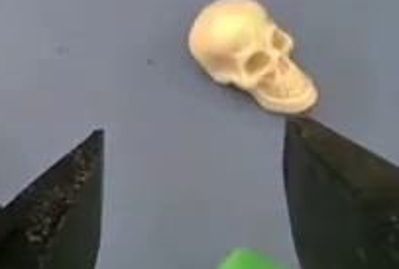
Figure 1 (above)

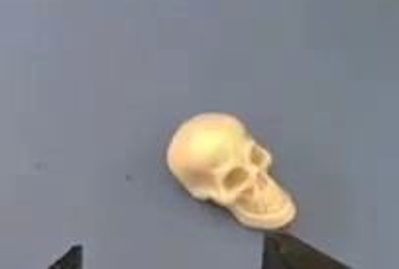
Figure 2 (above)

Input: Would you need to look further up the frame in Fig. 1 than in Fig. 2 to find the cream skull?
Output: Yes
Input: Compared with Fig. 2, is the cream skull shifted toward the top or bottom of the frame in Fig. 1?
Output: Top
